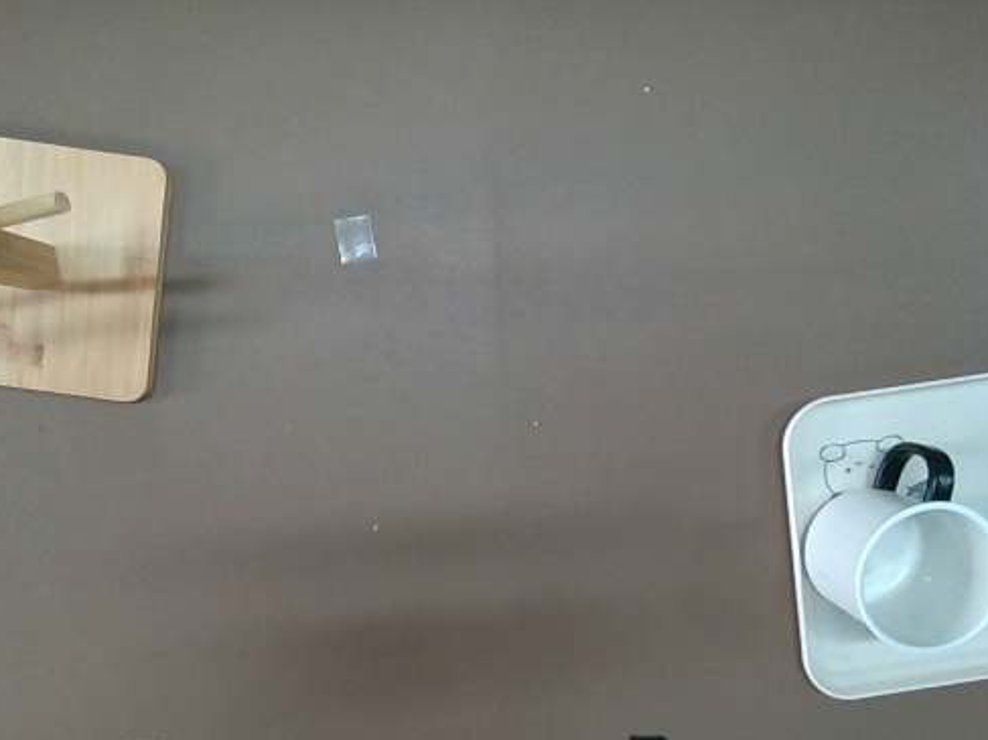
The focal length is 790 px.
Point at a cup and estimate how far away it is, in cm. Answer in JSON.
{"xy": [915, 568], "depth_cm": 55.8}
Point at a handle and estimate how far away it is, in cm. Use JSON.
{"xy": [938, 461], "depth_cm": 52.0}
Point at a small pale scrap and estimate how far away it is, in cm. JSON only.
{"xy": [356, 240], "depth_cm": 52.3}
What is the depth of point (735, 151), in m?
0.521
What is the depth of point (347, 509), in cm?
54.4
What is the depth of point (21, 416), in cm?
53.2
